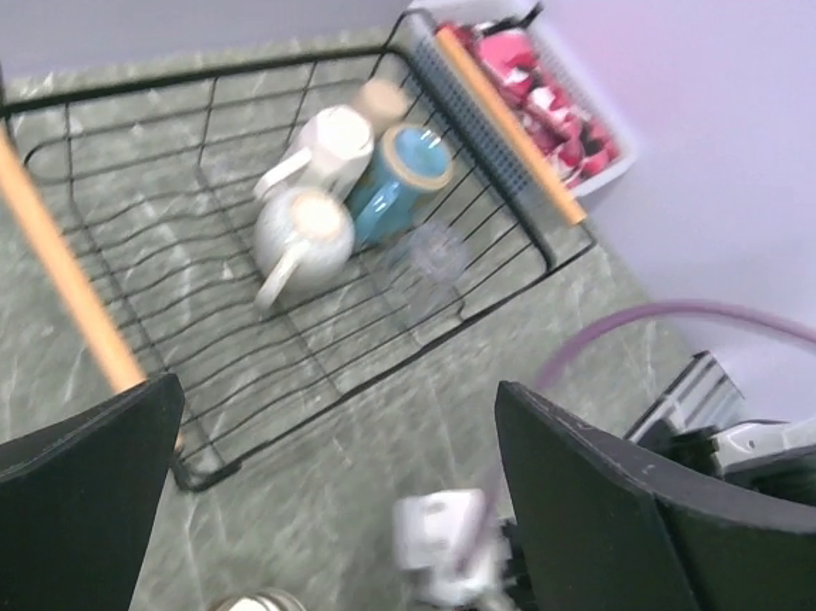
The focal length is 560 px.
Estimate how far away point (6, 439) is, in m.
0.444
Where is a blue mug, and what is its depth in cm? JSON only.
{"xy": [410, 168], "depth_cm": 56.0}
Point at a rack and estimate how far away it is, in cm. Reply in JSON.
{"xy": [144, 165], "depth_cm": 59.7}
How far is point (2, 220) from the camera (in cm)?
51.1
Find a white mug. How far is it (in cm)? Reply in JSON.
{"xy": [327, 157], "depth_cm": 54.4}
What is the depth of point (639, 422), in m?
0.759
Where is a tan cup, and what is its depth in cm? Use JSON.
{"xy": [381, 101], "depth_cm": 59.7}
